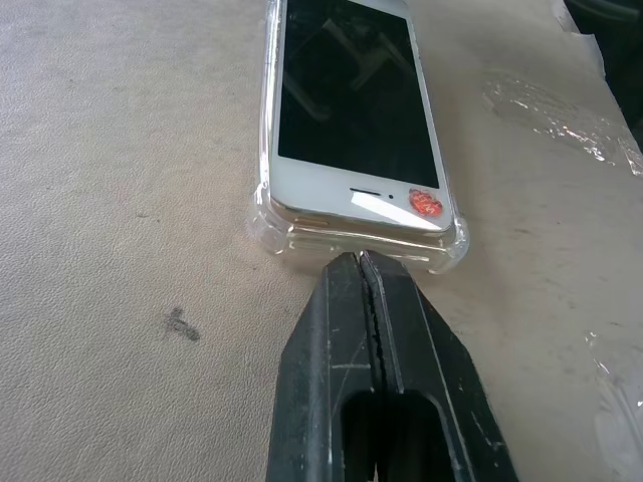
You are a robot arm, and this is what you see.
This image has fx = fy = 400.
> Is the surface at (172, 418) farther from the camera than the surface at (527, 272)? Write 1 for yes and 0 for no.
0
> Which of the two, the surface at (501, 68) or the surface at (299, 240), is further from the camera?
the surface at (501, 68)
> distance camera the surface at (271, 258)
0.104 m
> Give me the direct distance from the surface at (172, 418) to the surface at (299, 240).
0.049 m
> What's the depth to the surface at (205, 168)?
0.114 m
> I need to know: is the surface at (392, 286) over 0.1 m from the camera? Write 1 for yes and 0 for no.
0
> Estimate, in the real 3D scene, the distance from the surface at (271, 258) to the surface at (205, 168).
0.034 m
